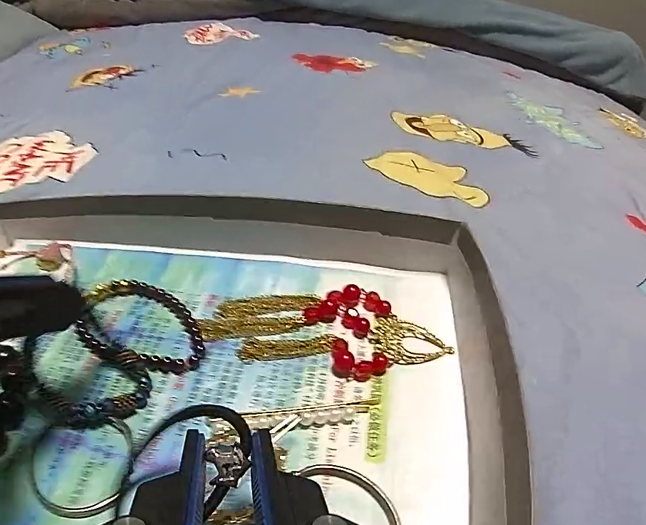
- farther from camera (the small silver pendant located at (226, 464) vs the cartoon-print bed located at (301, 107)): The cartoon-print bed.
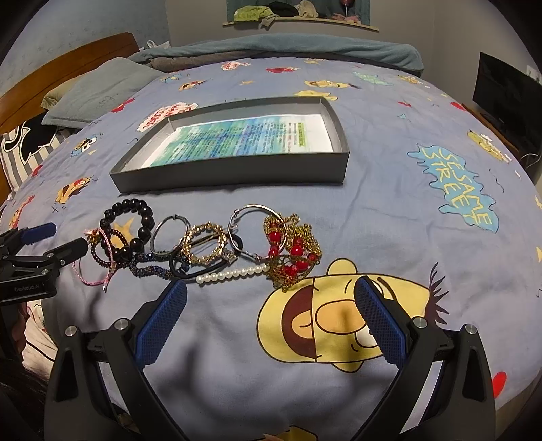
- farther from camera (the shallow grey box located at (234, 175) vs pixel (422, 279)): The shallow grey box located at (234, 175).
